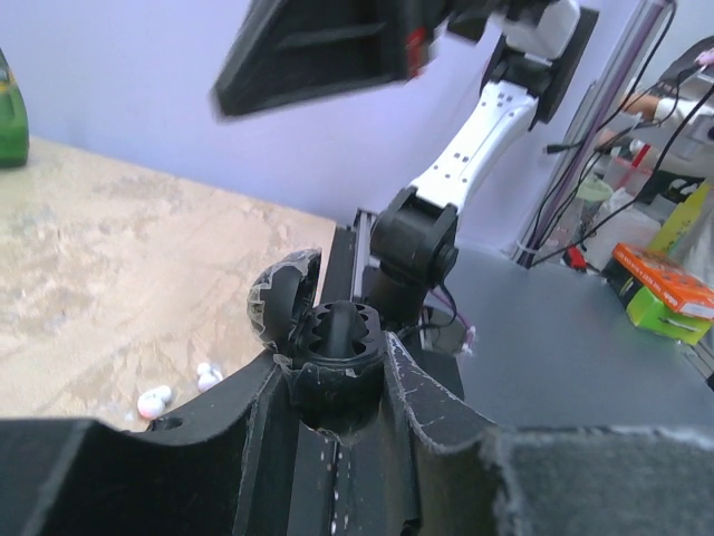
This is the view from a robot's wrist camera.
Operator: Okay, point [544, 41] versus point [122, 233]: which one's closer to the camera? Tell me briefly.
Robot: Going with point [544, 41].
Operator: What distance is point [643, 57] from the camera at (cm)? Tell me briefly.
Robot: About 59.8 cm from the camera.
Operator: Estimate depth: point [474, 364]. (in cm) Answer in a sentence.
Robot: Its depth is about 49.1 cm.
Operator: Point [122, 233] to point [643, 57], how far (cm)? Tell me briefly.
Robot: roughly 72.9 cm
